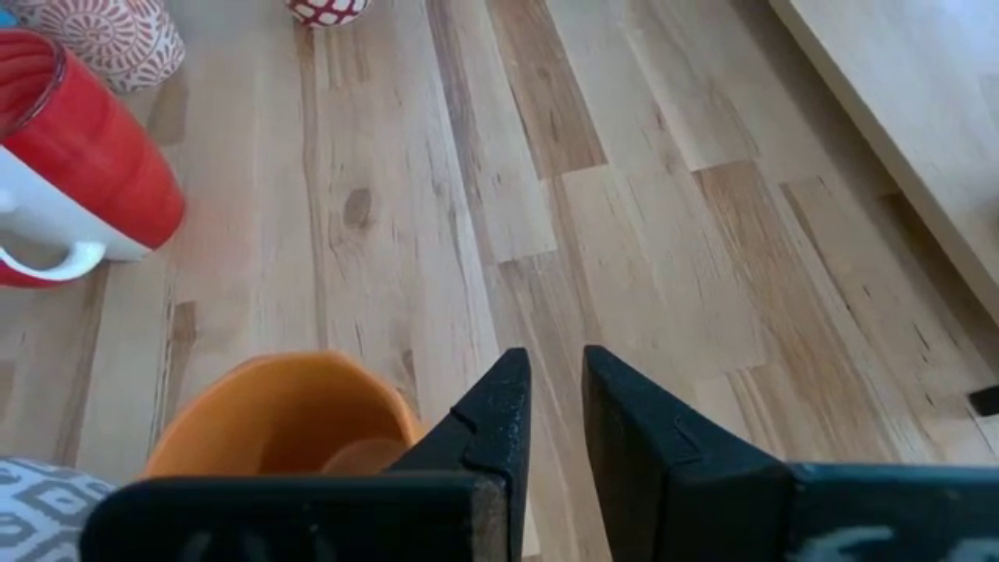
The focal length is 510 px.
State the distance between the gripper fingertips and the round coffee mug at pixel (300, 414). Give it in inches. Format: JSON
Answer: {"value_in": 5.2}
The patterned white mug at pixel (119, 33), relative to the gripper: left side or right side? Format: JSON
Answer: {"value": "left"}
Say whether I should move up or down, in my camera's view, to point at the patterned white mug at pixel (119, 33). Format: JSON
Answer: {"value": "up"}
How far forward of the tool tip is the patterned white mug at pixel (119, 33), along the tool axis? Give it in inches. Format: JSON
Answer: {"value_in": 10.7}
